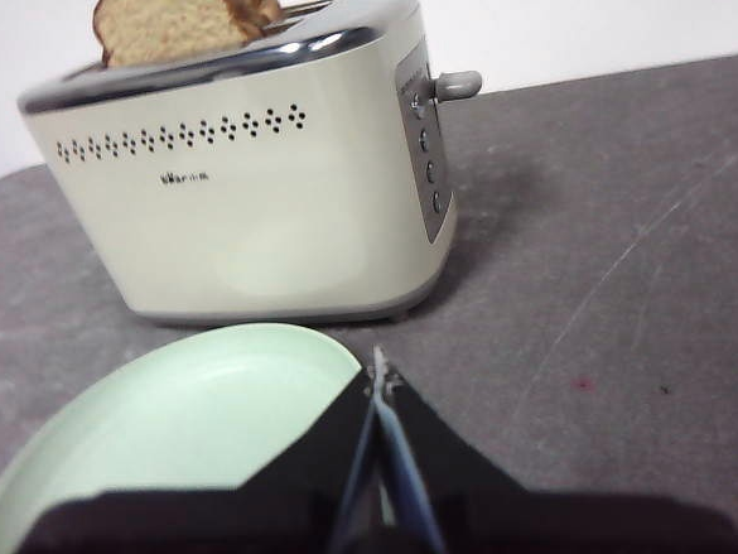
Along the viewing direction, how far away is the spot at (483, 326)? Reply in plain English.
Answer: The z-distance from the camera to the spot at (483, 326) is 34.8 cm.
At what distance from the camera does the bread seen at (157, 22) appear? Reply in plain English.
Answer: The bread seen at (157, 22) has a depth from the camera of 33.0 cm.
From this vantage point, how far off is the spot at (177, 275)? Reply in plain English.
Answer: The distance from the camera to the spot at (177, 275) is 38.0 cm.
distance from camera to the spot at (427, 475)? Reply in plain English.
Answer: The depth of the spot at (427, 475) is 8.4 cm.
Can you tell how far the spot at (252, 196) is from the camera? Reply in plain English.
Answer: Relative to the camera, the spot at (252, 196) sits at a depth of 32.3 cm.
